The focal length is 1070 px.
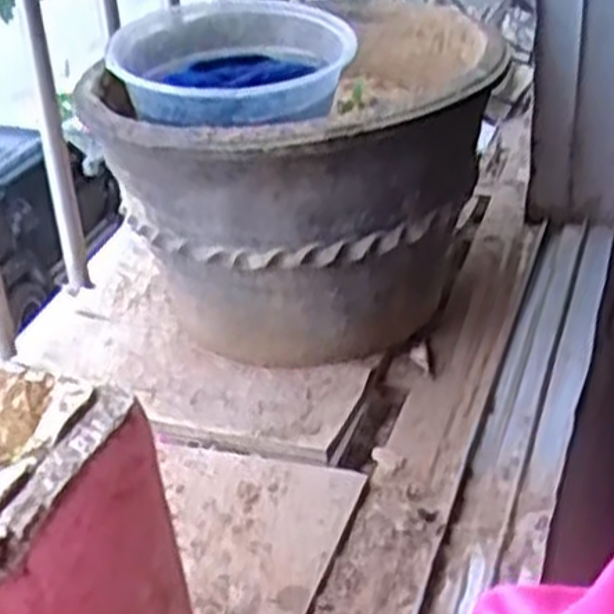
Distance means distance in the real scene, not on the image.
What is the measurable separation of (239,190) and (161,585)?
317 millimetres

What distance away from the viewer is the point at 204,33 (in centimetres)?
75.9

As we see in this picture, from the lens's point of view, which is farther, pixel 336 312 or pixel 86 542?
pixel 336 312

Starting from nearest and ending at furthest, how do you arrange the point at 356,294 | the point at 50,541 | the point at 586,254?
the point at 50,541, the point at 356,294, the point at 586,254

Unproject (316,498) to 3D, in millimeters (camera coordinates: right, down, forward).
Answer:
(6, 119, 664)

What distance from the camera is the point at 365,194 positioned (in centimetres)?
66.4

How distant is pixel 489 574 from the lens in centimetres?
59.7

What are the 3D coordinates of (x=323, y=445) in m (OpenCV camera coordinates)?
(0.011, 0.090, 0.692)

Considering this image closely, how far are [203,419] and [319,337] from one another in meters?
0.101

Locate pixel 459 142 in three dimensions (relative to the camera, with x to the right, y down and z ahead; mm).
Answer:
(98, -106, 691)

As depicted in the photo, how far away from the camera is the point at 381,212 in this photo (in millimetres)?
683

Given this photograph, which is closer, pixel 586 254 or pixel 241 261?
pixel 241 261

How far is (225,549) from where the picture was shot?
0.626m

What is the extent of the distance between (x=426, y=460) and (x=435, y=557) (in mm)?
84

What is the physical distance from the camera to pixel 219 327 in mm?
759

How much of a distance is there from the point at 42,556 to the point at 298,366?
46.6cm

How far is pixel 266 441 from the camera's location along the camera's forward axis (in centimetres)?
70.1

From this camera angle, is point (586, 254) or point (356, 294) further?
point (586, 254)

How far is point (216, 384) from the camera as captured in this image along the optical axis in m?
0.755

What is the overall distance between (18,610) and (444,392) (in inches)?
18.89

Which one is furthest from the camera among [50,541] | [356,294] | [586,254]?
[586,254]

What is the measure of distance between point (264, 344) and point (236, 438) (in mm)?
83

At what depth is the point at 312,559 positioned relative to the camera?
61.6cm
